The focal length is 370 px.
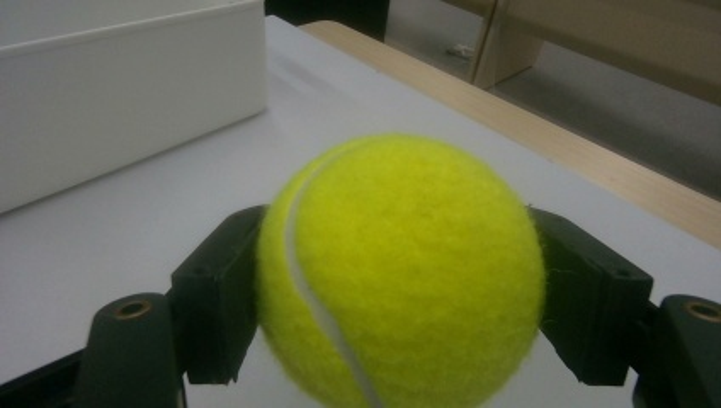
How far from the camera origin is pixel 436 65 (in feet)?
6.309

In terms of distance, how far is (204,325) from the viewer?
0.215ft

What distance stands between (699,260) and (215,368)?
1.004 ft

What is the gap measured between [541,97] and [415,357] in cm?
198.7

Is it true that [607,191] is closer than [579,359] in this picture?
No

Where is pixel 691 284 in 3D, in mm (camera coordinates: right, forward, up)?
(206, 228, -50)

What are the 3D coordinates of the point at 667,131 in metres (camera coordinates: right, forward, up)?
(1.386, 1.653, 0.324)

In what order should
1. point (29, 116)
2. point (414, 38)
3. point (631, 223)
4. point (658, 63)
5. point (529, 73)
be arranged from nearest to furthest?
point (29, 116) < point (631, 223) < point (658, 63) < point (529, 73) < point (414, 38)

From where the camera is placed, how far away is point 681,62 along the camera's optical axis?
115.7cm

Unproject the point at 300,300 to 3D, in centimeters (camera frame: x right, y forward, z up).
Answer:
(-1.2, 7.1, -1.9)

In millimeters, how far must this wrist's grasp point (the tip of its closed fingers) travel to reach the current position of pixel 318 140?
205

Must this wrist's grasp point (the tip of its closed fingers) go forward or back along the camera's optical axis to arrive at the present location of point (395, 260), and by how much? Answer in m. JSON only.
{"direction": "back", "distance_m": 0.043}

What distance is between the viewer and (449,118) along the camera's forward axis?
0.341 metres

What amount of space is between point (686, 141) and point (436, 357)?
2108mm

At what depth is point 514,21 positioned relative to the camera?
4.883ft

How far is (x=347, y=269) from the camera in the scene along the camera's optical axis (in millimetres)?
70

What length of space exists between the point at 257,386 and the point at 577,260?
15.3 cm

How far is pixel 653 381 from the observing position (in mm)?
63

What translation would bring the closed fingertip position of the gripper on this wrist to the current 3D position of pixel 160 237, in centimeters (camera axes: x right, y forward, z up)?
(-13.1, 11.4, -1.4)

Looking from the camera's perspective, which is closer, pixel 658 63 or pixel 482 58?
pixel 658 63

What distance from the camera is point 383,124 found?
1.067ft

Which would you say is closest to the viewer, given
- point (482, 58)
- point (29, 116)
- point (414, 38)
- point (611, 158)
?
point (29, 116)

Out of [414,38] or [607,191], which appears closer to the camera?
[607,191]

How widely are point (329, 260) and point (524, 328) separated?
0.141ft

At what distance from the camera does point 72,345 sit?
178 millimetres

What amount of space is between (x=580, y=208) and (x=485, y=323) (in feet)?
0.795

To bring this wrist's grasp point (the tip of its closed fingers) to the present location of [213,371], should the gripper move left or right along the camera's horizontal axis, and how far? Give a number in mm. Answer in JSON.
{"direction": "left", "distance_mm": 36}
